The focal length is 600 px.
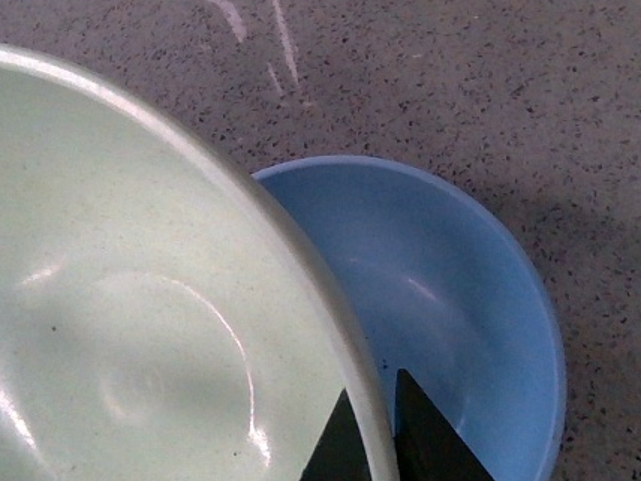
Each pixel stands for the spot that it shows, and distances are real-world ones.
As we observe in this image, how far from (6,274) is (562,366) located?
5.48 inches

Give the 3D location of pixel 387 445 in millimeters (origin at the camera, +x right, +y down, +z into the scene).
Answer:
(8, 26, 75)

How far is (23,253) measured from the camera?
0.133 m

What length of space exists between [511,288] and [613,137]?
0.101 m

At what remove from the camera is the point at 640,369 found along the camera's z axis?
0.202m

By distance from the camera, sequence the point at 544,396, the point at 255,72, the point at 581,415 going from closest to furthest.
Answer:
the point at 544,396 < the point at 581,415 < the point at 255,72

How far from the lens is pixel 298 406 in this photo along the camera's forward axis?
0.391 feet

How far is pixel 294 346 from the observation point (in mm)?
117

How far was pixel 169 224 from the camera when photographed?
0.120m

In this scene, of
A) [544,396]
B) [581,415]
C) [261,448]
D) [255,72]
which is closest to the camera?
[261,448]

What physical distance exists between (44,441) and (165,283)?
0.167ft

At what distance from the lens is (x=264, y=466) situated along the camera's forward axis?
0.127 metres

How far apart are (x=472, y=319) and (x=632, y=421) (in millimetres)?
64

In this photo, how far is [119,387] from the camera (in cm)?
13.8

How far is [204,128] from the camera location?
27.8cm

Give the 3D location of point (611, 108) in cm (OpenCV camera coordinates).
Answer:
(11.5, -5.2, 23.7)

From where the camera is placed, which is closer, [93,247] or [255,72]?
[93,247]

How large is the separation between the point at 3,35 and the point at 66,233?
0.847 feet

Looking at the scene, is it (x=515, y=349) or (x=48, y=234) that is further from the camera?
(x=515, y=349)

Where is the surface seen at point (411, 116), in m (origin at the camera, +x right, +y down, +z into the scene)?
(0.039, -0.053, 0.256)

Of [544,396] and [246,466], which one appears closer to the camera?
[246,466]

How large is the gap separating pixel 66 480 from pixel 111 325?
39 mm

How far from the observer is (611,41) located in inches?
9.73
